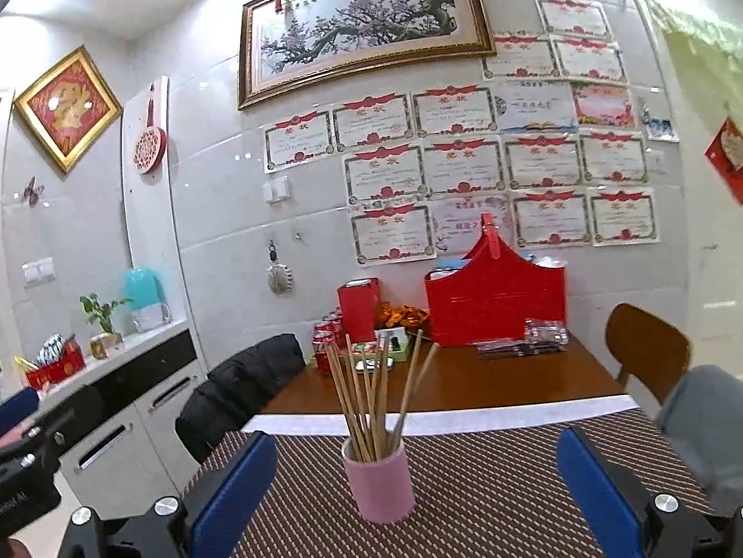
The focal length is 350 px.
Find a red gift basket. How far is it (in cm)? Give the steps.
Position in the image: (486, 301)
Edges: (425, 286), (564, 268)
Span in the image = √((564 - 425)² + (286 - 268)²) = 140 px
Real span ≈ 40.3 cm
Distance = focal length · real span / span in the image = 350 · 40.3 / 140 = 100.7 cm
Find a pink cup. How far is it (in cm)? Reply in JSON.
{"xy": [381, 485], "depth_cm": 40.4}
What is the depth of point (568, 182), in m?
1.024
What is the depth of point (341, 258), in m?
1.198
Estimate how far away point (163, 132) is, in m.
1.038
